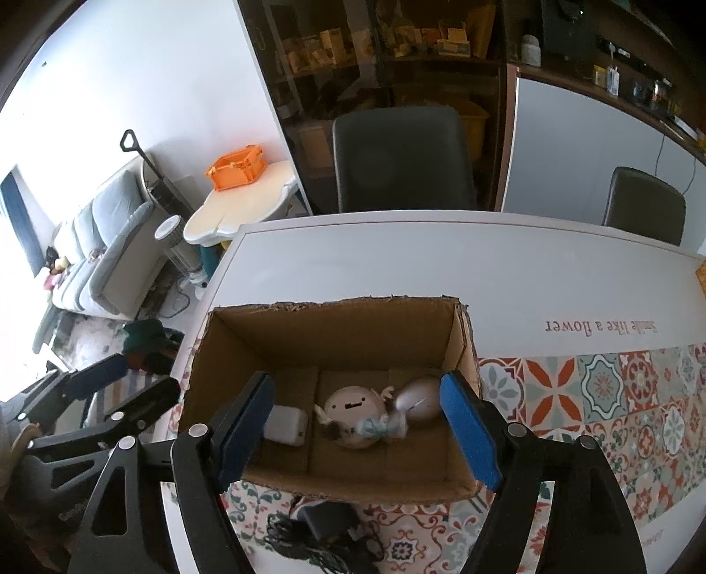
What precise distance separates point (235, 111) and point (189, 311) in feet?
3.992

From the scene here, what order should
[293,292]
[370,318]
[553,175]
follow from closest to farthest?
1. [370,318]
2. [293,292]
3. [553,175]

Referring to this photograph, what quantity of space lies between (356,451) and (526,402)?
21.4 cm

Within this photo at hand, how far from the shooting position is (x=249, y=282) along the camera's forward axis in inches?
18.52

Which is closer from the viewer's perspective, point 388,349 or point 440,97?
point 388,349

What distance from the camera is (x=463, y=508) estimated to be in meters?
0.221

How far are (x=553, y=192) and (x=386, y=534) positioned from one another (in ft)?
3.634

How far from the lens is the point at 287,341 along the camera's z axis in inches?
10.85

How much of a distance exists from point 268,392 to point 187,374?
0.382 meters

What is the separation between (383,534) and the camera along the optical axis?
220 mm

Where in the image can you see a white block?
(286, 426)

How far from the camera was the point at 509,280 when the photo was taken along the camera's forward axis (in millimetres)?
373

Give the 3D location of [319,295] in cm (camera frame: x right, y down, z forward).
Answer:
(-5.9, -1.4, 42.3)

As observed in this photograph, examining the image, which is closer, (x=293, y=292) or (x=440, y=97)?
(x=293, y=292)

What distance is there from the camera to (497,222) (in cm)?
44.3

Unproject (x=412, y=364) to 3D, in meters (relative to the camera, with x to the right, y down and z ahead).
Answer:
(0.063, 0.070, 0.304)

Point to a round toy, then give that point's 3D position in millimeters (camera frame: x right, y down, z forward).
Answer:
(350, 404), at (-7, 107, 276)

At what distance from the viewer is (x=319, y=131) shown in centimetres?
94.2

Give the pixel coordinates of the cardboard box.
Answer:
[335,327]

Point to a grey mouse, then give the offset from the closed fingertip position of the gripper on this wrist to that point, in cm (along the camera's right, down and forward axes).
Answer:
[419, 400], offset (6.4, 6.4, 13.9)

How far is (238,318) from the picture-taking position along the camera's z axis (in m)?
0.243
